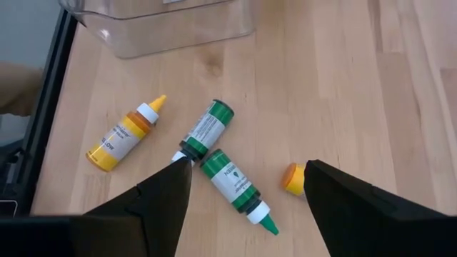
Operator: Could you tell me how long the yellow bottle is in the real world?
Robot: 4.6 inches
